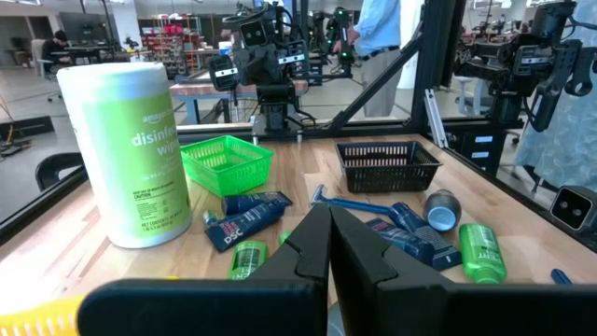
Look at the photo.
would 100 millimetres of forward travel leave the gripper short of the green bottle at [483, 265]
Yes.
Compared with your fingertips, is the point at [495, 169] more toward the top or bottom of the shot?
Top.
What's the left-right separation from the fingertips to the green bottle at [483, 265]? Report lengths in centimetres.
17.9 right
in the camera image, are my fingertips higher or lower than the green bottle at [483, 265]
Higher.
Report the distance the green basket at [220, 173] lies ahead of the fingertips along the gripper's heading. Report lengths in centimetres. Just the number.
34.5
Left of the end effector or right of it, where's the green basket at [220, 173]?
left
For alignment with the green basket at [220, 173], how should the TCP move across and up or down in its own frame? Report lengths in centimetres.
13.5 left and 10.8 down
